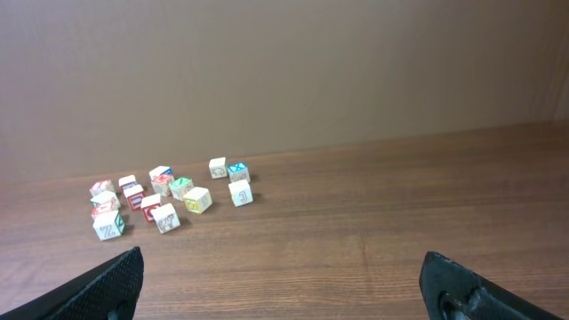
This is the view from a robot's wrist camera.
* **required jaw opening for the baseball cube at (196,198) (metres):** 0.043
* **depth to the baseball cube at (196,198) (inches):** 18.1
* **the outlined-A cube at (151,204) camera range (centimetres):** 45.7
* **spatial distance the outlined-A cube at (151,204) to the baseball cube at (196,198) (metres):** 0.073
